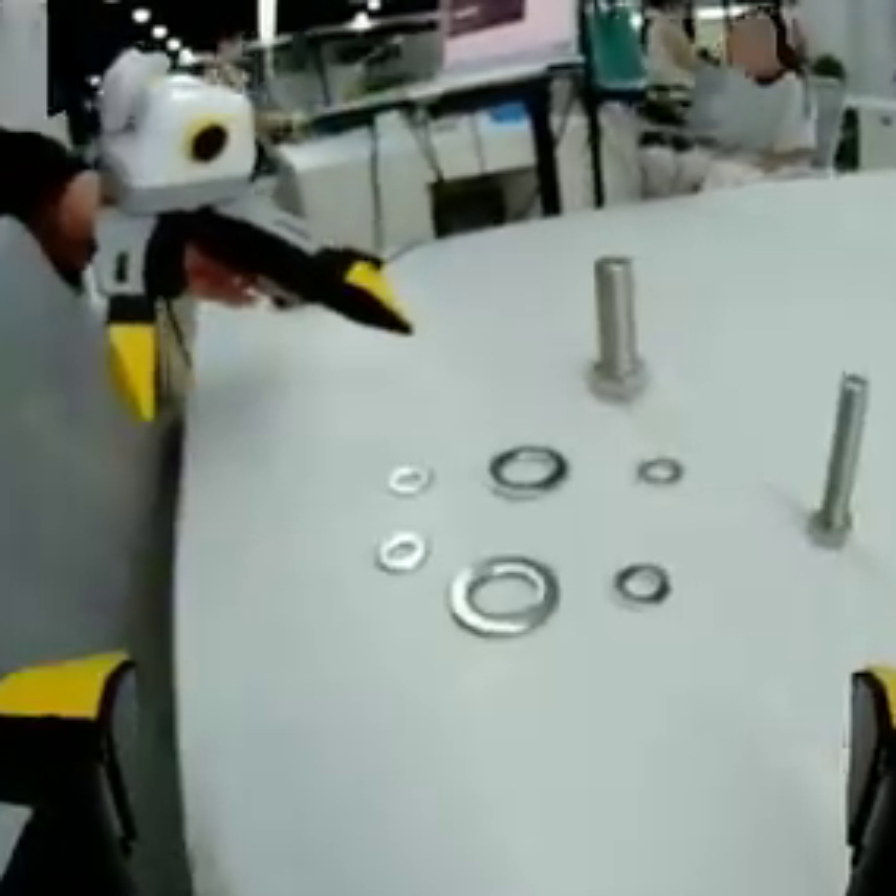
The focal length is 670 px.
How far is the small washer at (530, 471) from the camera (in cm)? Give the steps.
Real size ≈ 3.4 cm
Opposite edges: (488, 471), (567, 471)
Apparent size = 567 - 488 = 79 px
Distance from the camera = focal length · real size / apparent size = 670 · 3.4 / 79 = 28.8 cm
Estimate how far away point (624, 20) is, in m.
1.734
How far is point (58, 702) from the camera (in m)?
0.107
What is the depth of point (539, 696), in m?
0.175
